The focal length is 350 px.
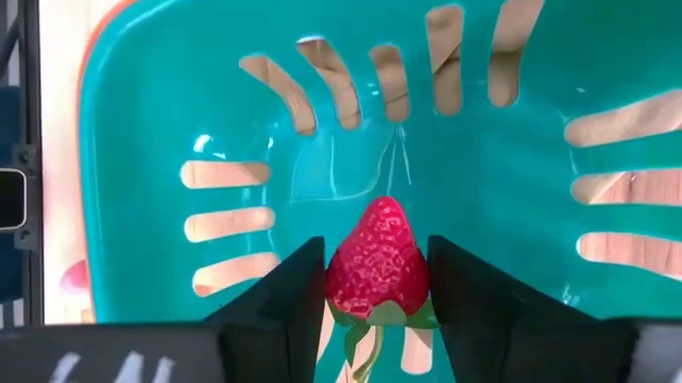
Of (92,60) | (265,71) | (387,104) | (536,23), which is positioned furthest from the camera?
(387,104)

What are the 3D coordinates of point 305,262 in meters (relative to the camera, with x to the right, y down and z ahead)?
(-0.010, 0.017, 0.085)

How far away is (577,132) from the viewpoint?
15.8 cm

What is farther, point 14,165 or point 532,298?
point 14,165

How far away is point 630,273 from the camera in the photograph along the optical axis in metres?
0.146

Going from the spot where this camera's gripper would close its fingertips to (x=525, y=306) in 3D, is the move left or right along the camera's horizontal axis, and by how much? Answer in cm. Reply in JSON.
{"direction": "right", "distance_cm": 2.2}

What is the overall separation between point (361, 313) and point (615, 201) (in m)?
0.131

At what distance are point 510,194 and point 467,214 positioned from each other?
0.074ft

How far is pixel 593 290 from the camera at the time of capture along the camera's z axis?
15.4 centimetres

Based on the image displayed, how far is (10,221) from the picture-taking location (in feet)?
0.785

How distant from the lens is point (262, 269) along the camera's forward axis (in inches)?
7.73

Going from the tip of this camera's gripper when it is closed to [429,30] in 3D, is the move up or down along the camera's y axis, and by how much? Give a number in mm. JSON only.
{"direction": "up", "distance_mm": 82}

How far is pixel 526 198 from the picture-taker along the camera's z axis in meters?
0.165

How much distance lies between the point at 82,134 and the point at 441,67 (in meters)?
0.148

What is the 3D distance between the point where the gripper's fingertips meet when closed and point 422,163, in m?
0.083

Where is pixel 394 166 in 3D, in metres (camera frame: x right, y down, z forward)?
(0.025, -0.014, 0.182)

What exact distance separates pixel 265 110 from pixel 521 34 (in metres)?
0.120

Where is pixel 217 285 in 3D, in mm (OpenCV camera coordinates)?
(-64, 46, 169)

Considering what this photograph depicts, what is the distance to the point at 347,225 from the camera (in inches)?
7.49

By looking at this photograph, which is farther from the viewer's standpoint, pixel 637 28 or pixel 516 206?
pixel 516 206

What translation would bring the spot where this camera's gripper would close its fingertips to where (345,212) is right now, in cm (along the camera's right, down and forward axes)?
(-1.1, -0.8, 8.1)

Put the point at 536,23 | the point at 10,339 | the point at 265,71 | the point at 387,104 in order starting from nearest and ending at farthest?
the point at 10,339, the point at 536,23, the point at 265,71, the point at 387,104

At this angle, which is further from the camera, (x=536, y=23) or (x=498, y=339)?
(x=536, y=23)

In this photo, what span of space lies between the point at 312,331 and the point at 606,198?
147 mm

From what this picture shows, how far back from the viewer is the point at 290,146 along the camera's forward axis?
194 millimetres

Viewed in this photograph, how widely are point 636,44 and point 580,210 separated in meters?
0.073

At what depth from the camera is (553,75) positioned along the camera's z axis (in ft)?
0.500
